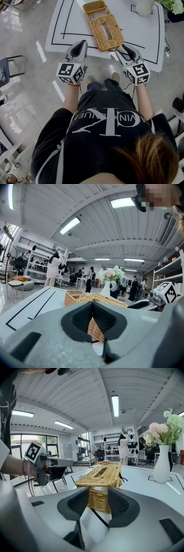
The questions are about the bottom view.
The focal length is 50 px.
> What distance separates the spot at pixel [60, 446] from the camera?
Around 388 cm.
> What distance separates the spot at pixel [68, 476] from the camera?
Around 48 cm.
> What distance separates the spot at pixel [65, 420] from the camera?
Around 245 cm.
> What distance separates the spot at pixel [82, 457] from the camera?
Around 550 cm.
> What distance separates the spot at pixel [96, 452] from the camera?
Around 395 cm.
> What distance separates the spot at pixel [135, 485] from the camera?
Around 23 cm.
> Please compute the straight-line distance between the spot at pixel [68, 476] and the spot at pixel [96, 452].
It comes to 358 cm.
